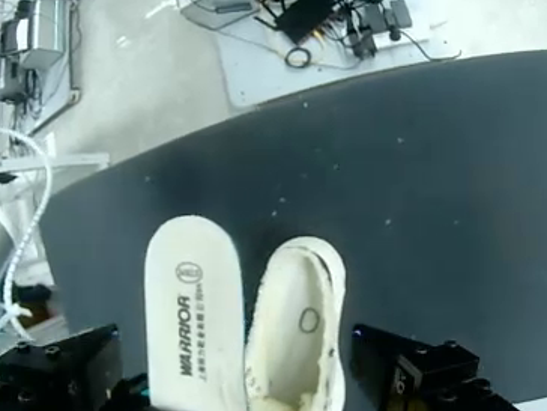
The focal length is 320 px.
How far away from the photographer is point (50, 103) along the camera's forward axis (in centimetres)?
149.5

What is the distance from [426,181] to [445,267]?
8.5 centimetres

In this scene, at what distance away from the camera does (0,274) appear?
0.246 m

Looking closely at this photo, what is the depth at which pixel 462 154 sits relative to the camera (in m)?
0.257

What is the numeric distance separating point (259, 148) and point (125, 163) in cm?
20.9

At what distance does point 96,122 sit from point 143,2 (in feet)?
2.242

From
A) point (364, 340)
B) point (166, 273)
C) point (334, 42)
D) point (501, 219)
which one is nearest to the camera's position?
point (364, 340)

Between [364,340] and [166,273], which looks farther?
[166,273]

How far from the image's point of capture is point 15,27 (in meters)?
1.127

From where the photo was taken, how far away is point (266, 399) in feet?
0.960

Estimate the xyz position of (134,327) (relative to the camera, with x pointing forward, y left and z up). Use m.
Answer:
(0.456, 0.225, -0.199)

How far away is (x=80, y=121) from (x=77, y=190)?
135.8 cm

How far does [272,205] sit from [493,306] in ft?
0.859

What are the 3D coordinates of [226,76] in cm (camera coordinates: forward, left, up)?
(105.2, 15.8, 46.0)

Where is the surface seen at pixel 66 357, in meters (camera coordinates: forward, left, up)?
(0.070, 0.059, -0.044)

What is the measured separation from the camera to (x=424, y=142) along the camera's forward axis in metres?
0.270

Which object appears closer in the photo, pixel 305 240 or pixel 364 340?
pixel 364 340

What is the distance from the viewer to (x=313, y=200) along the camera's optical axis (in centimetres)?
31.9

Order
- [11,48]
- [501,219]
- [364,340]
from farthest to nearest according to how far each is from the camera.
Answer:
[11,48] → [501,219] → [364,340]

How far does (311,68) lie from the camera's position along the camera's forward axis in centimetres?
93.7

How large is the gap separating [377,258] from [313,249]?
0.068 metres

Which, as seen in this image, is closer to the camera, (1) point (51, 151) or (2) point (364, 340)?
(2) point (364, 340)

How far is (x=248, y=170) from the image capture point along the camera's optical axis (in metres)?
0.342
